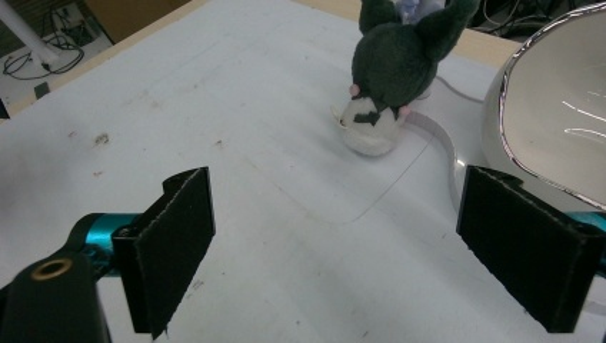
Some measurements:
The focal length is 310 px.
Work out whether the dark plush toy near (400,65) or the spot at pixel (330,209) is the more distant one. The spot at pixel (330,209), by depth.
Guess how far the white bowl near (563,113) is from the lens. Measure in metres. Its depth is about 0.224 metres.
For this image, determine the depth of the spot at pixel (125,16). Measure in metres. It's 1.570 metres away.
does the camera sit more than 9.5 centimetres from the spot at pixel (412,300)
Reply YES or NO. YES
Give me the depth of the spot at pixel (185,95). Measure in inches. I'd estimate 15.1 inches.
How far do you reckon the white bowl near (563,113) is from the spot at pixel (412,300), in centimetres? About 17.5 centimetres apart.
